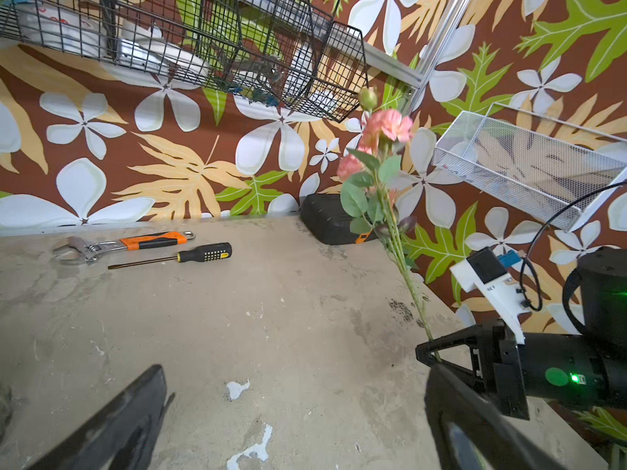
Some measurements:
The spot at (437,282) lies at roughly 0.755m from the camera.
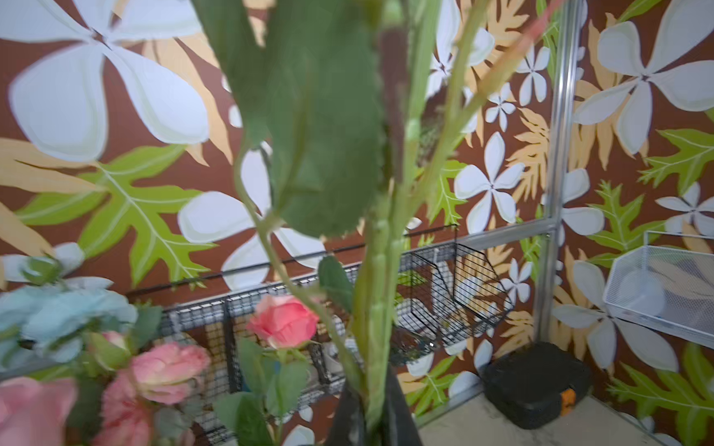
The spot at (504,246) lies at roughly 0.694m from the camera.
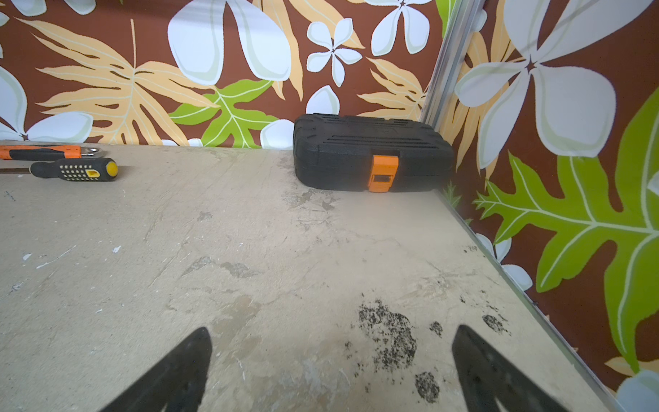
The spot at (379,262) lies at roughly 0.273m from the camera.
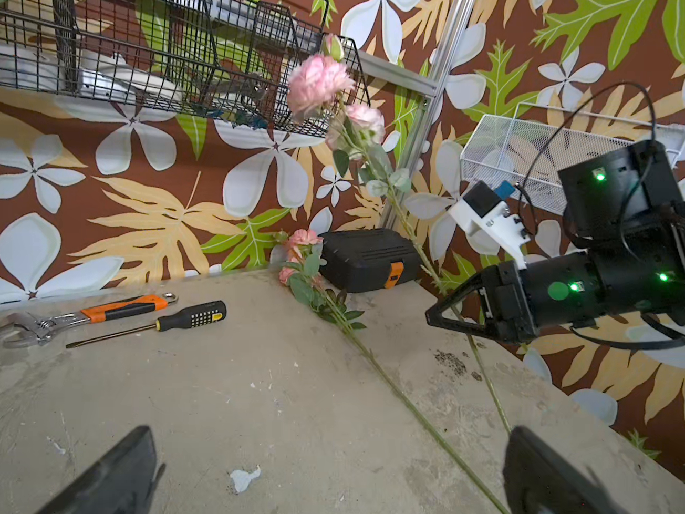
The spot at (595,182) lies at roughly 0.287m from the camera.
